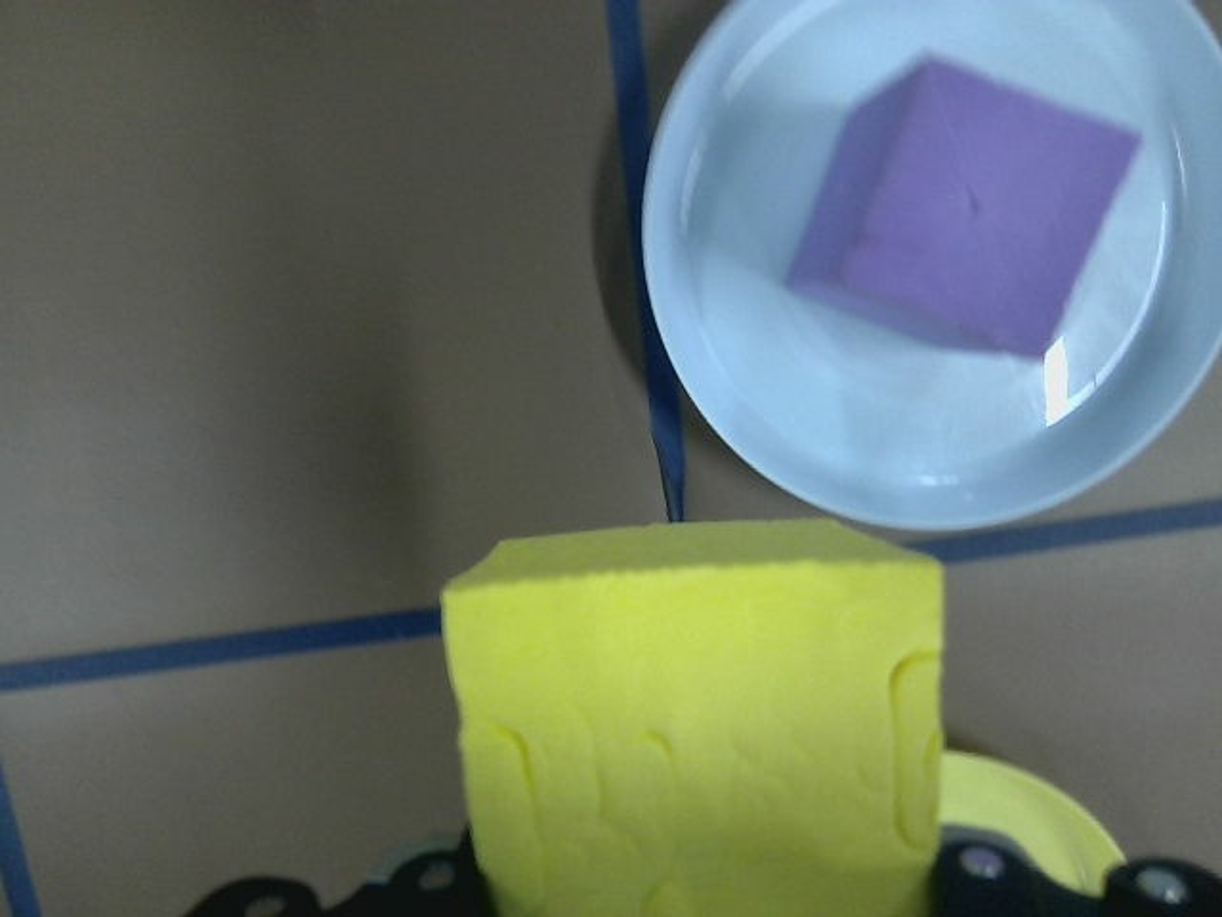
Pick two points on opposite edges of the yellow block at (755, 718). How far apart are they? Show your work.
Physical size ≈ 6.0 cm
Edges: (459, 718), (940, 718)
Apparent size = 940 - 459 = 481 px
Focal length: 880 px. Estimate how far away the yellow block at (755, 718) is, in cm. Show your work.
Depth = focal length × physical size / apparent size = 880 × 6.0 / 481 = 11.0 cm
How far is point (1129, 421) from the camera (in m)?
0.289
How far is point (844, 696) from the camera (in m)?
0.108
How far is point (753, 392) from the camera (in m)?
0.290
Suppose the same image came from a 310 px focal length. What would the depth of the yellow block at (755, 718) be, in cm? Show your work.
Depth = focal length × physical size / apparent size = 310 × 6.0 / 481 = 3.9 cm
